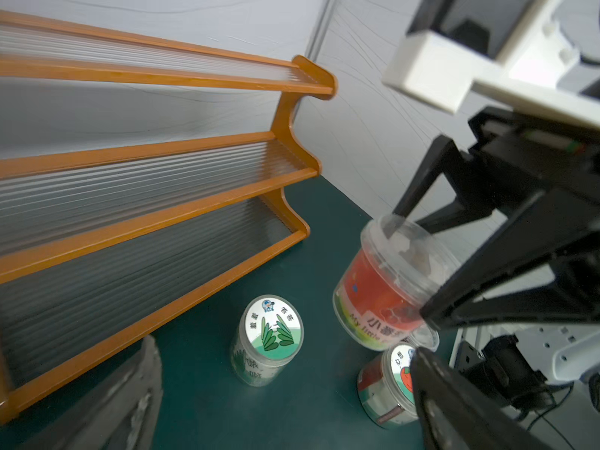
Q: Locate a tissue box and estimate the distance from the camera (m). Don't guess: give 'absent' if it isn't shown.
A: absent
Q: How far away from the viewer does the spot at (28, 47) sit (m)? Reply in plain English.
A: Roughly 0.173 metres from the viewpoint.
Q: Let me know the depth of the seed container at pixel (379, 296). (in m) Reply in plain English. Don't guess: give 'absent' if it isn't shown.
A: About 0.149 metres from the camera.
Q: Are the camera and the spot at (426, 97) separated by more than 0.044 metres? (yes/no)
A: Yes.
